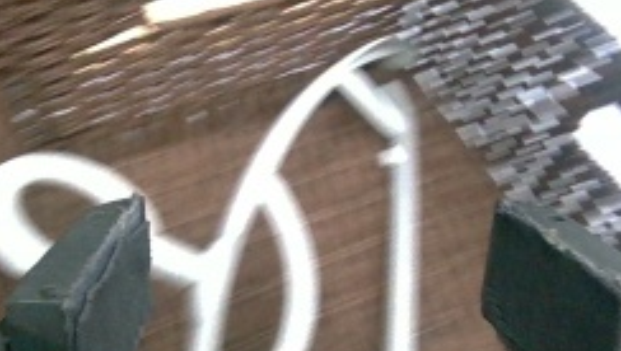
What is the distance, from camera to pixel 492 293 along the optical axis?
0.11 meters

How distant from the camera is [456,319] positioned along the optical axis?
0.934 feet

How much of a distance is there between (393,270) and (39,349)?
0.799 ft

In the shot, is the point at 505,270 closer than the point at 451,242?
Yes

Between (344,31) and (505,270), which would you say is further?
(344,31)

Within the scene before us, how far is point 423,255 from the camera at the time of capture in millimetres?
304

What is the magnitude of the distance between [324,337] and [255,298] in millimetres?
40

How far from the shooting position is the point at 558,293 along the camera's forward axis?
8.5 cm

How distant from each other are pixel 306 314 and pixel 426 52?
19.0 centimetres

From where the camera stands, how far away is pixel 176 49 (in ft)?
1.02

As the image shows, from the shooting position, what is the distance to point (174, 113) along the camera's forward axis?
34.1cm

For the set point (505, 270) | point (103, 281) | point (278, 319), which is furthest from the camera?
point (278, 319)

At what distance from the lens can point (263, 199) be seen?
30.9cm

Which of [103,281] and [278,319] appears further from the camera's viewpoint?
[278,319]

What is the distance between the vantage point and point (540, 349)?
89mm

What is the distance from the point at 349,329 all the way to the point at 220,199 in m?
0.10

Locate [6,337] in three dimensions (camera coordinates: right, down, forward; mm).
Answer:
(-39, 21, 67)

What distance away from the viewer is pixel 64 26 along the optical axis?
0.881 feet

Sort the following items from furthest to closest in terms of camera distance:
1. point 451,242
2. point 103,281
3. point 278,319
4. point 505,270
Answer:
point 451,242
point 278,319
point 505,270
point 103,281

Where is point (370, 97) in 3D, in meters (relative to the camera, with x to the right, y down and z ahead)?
(0.036, -0.047, 0.343)

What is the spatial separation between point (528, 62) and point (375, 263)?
0.13m

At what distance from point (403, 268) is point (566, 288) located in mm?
213

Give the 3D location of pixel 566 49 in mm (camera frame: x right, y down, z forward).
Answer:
(117, -58, 267)
